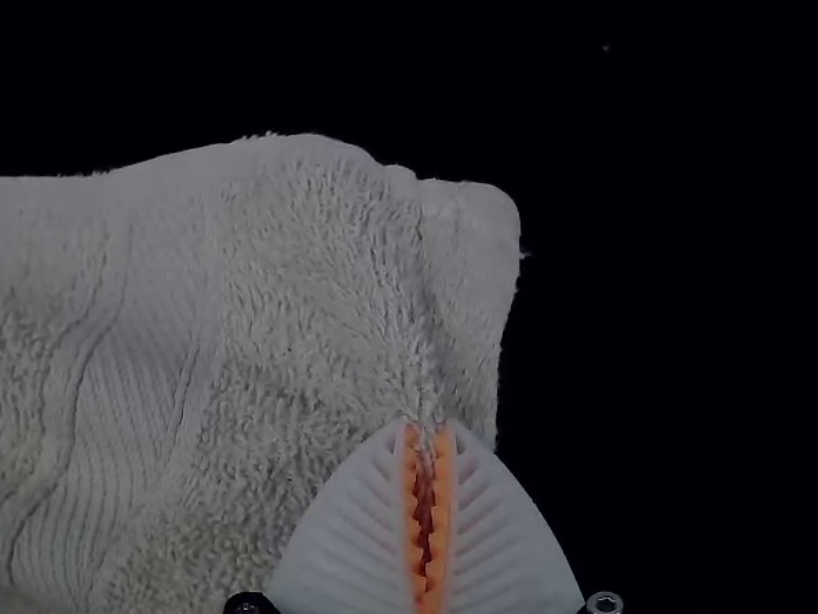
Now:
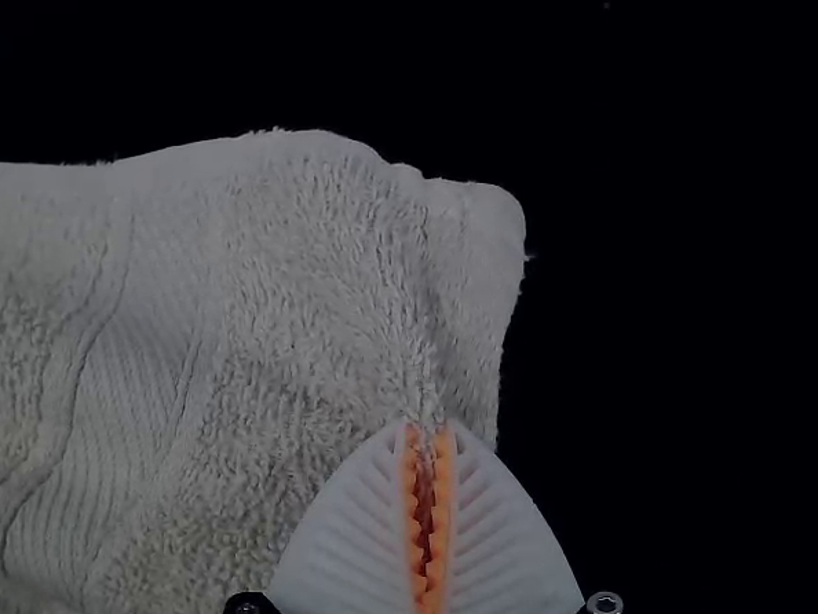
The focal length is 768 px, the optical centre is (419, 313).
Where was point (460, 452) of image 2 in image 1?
moved
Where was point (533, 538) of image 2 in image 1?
on the gripper
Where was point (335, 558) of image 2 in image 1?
moved
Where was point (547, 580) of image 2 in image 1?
on the gripper
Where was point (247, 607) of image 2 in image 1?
on the gripper
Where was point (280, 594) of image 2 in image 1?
on the gripper
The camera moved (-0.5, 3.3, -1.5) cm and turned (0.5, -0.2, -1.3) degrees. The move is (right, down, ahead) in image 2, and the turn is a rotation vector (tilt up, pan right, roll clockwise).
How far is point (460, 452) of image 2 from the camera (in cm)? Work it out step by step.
Same point in image 1: it moved, so can't triangulate
Depth by eye ≈ 12.0 cm
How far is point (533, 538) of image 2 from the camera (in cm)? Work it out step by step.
Same point in image 1: it moves with the camera, so can't triangulate
Depth by eye ≈ 10.5 cm
